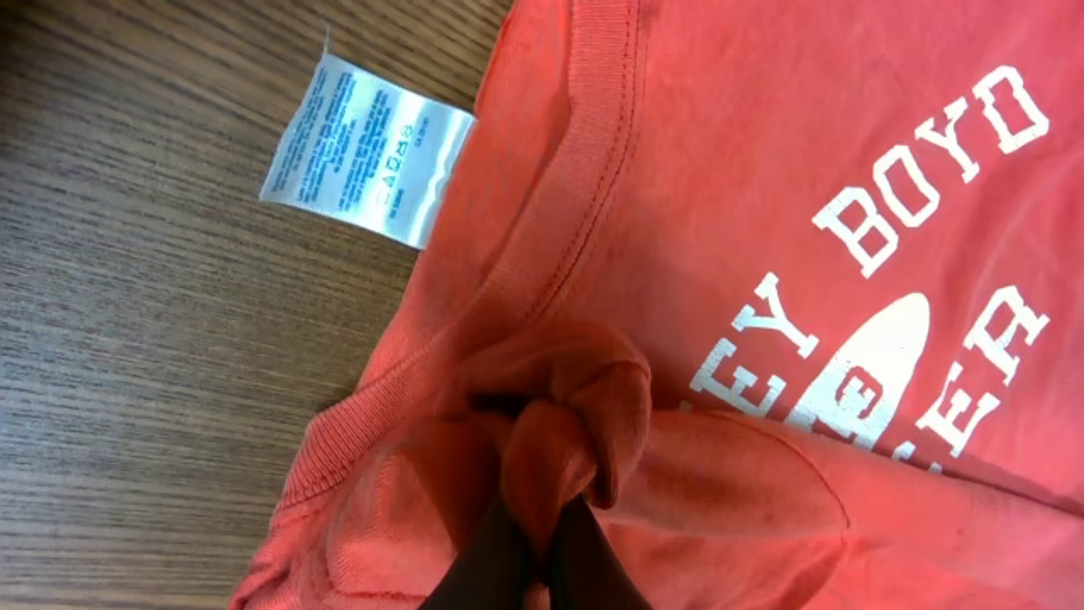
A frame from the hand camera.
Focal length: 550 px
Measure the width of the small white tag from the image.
The span of the small white tag from edge to edge is 1.4 in.

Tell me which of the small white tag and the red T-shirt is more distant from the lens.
Between the small white tag and the red T-shirt, the greater distance from the camera belongs to the red T-shirt.

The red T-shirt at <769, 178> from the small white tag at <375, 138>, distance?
The segment joining the red T-shirt at <769, 178> and the small white tag at <375, 138> has a length of 4.6 in.

